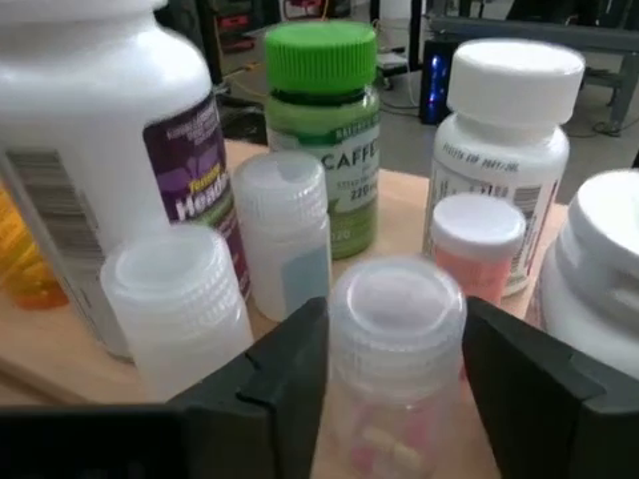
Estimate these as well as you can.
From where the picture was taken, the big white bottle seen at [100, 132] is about 10.9cm away.
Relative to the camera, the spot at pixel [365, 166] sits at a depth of 17.7cm.
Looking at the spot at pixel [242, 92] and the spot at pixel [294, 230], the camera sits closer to the spot at pixel [294, 230].
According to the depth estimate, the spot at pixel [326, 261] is 16.1cm from the camera.
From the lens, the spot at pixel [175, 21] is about 260.7cm away.
